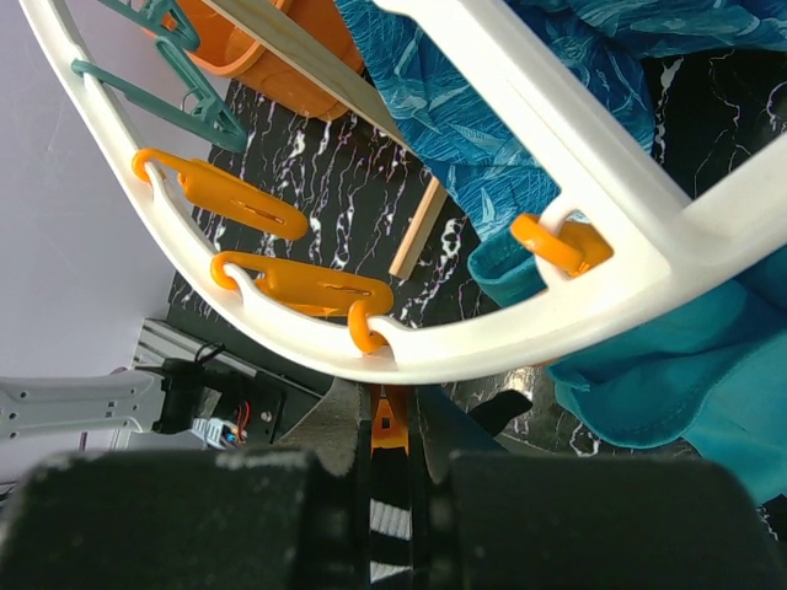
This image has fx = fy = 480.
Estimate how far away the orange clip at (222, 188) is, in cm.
18.0
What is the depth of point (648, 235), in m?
0.075
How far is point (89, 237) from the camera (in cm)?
76.2
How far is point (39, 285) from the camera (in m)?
0.724
